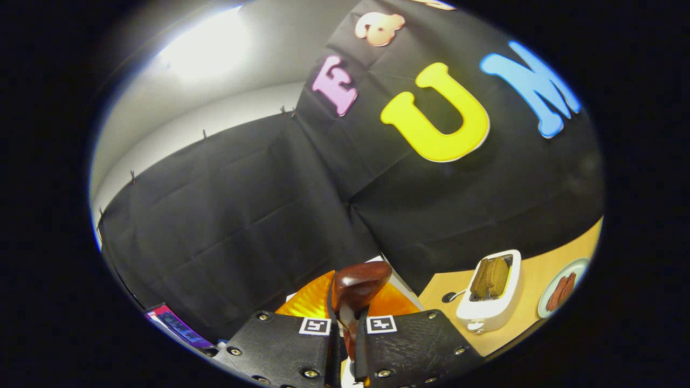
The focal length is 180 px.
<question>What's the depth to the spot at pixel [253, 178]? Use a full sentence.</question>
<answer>The image puts the spot at pixel [253, 178] at a depth of 81.9 centimeters.</answer>
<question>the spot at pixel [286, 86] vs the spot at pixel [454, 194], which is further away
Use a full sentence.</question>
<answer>When the spot at pixel [286, 86] and the spot at pixel [454, 194] are compared by camera distance, the farther is the spot at pixel [286, 86].</answer>
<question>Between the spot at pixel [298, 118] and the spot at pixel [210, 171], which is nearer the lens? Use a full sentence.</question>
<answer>When the spot at pixel [210, 171] and the spot at pixel [298, 118] are compared by distance to the camera, the closer is the spot at pixel [210, 171].</answer>
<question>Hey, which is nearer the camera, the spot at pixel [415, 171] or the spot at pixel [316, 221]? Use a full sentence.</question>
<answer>Depth-wise, of the spot at pixel [415, 171] and the spot at pixel [316, 221], the nearer is the spot at pixel [415, 171].</answer>
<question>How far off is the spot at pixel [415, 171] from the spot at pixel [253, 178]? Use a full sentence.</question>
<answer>Between the spot at pixel [253, 178] and the spot at pixel [415, 171], the distance is 77.6 centimeters.</answer>
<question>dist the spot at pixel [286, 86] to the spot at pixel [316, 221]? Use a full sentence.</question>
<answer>The real-world distance between the spot at pixel [286, 86] and the spot at pixel [316, 221] is approximately 202.6 centimeters.</answer>
